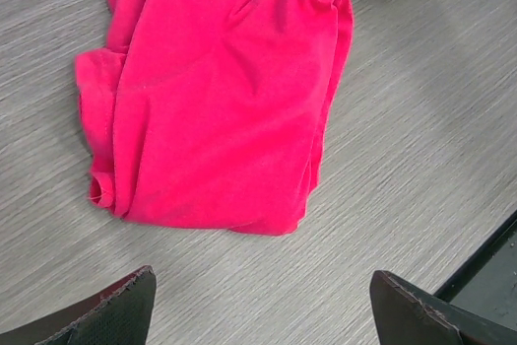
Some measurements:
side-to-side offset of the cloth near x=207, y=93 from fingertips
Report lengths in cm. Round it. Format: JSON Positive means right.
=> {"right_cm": -4}
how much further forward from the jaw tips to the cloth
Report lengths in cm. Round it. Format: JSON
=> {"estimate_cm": 16}
